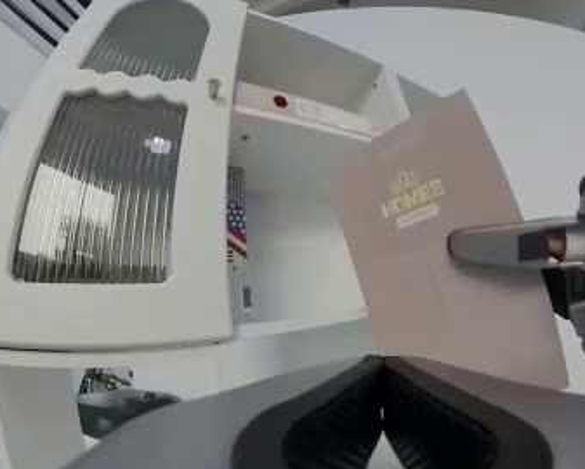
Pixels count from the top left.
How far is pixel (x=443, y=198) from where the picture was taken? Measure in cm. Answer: 20 cm
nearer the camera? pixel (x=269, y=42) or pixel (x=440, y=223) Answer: Pixel (x=440, y=223)
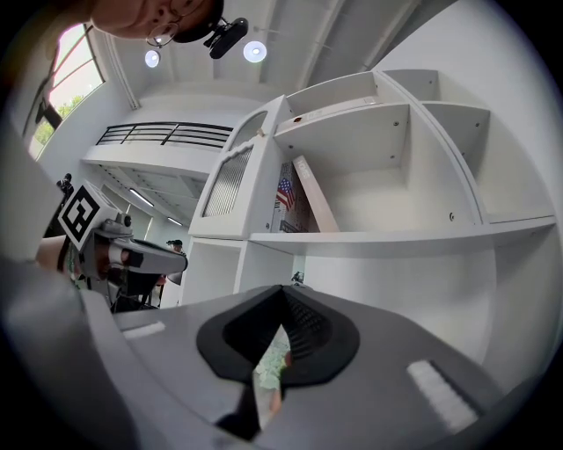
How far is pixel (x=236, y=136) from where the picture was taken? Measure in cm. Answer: 53 cm
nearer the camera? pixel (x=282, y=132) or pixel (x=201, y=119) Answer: Pixel (x=282, y=132)
